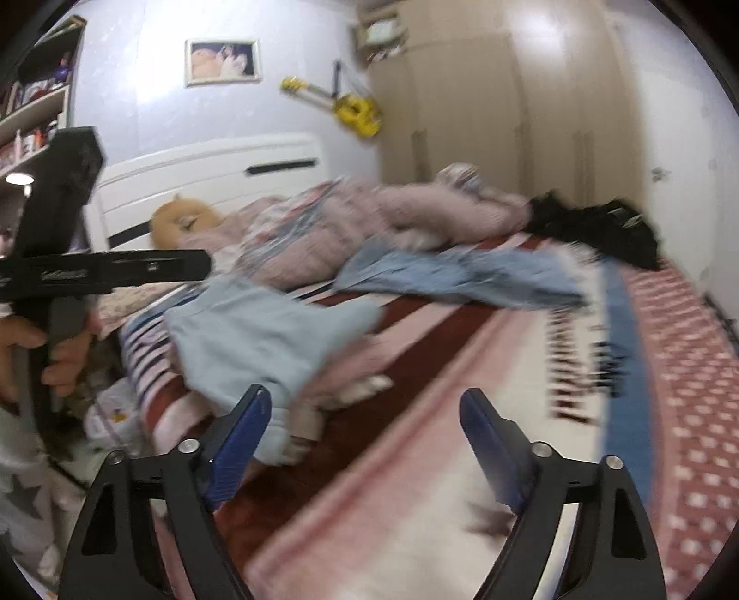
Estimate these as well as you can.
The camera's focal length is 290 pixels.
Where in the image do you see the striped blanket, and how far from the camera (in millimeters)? (416, 485), 217mm
